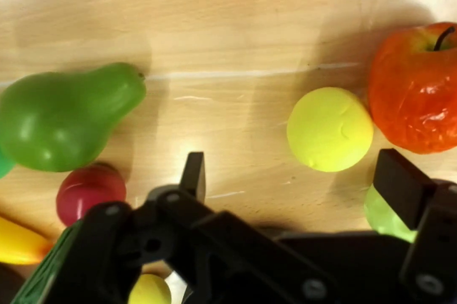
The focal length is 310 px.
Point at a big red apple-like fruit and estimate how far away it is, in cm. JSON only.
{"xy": [436, 90], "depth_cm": 16.7}
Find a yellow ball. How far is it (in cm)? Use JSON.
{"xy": [329, 129], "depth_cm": 20.6}
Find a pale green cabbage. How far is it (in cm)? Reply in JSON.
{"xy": [384, 215], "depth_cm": 26.6}
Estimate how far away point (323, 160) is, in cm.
21.4
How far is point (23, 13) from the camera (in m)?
0.207
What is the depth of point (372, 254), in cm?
8.5
